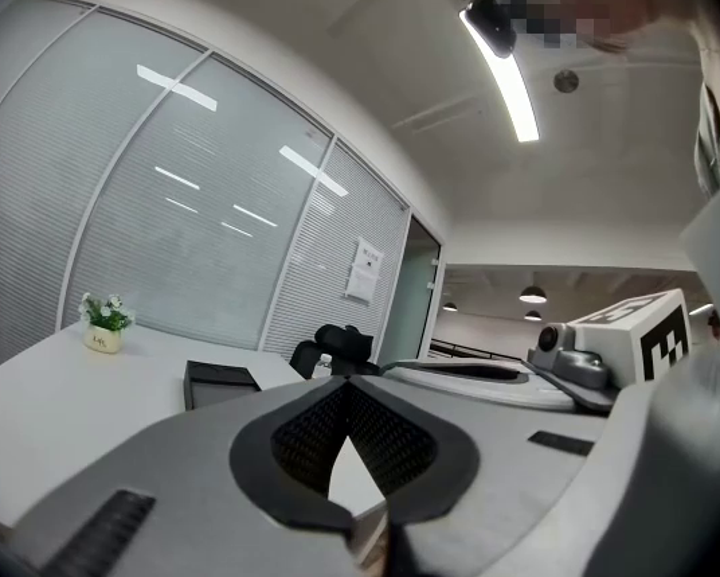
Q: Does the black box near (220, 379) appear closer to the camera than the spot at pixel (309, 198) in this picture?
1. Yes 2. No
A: 1.
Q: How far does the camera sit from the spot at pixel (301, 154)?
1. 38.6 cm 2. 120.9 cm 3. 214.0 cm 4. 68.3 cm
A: 2.
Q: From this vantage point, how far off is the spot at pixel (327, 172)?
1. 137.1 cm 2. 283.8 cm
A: 1.
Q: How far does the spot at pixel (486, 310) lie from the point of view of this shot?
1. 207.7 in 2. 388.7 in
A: 1.
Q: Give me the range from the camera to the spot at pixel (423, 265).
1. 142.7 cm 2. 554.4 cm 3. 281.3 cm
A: 3.
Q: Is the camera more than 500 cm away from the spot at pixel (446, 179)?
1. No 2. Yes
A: 1.
